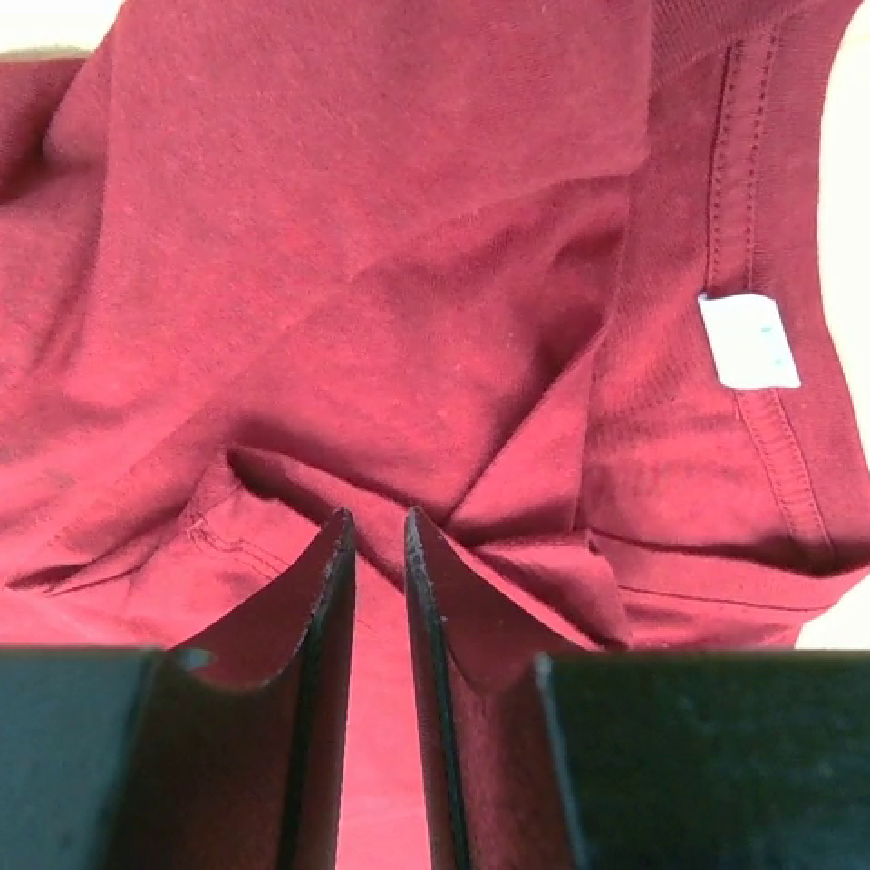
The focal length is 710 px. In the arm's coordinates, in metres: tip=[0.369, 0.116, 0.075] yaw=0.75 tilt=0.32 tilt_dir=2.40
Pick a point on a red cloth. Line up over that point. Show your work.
Red cloth: at (241, 272)
Going straight down, the gripper lands at: (385, 422)
Offset right in the image: about -0.031 m
Offset up in the image: about 0.044 m
Image right, in the arm's axes = (cos(yaw), sin(yaw)) = (cos(0.75), sin(0.75)) = (0.732, 0.682)
Image up, in the arm's axes = (-sin(yaw), cos(yaw)) = (-0.682, 0.732)
Move = offset right * image right + offset up * image up = -0.031 * (0.732, 0.682) + 0.044 * (-0.682, 0.732) = (-0.053, 0.011) m
Goal = tip + move = (0.369, 0.116) + (-0.053, 0.011) = (0.316, 0.127) m
Length of the move = sqrt((-0.053)^2 + 0.011^2) = 0.054 m
Already lined up (within 0.02 m)? 0.054 >= 0.02, so no
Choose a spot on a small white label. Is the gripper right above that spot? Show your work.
Small white label: at (745, 327)
Going straight down, the gripper lands at: (385, 422)
Offset right in the image: about 0.089 m
Offset up in the image: about 0.026 m
Image right, in the arm's axes = (cos(yaw), sin(yaw)) = (cos(0.75), sin(0.75)) = (0.732, 0.682)
Image up, in the arm's axes = (-sin(yaw), cos(yaw)) = (-0.682, 0.732)
Move = offset right * image right + offset up * image up = 0.089 * (0.732, 0.682) + 0.026 * (-0.682, 0.732) = (0.047, 0.080) m
Goal = tip + move = (0.369, 0.116) + (0.047, 0.080) = (0.416, 0.196) m
Length of the move = sqrt(0.047^2 + 0.080^2) = 0.093 m
Lined up (within 0.02 m)? 0.093 >= 0.02, so no
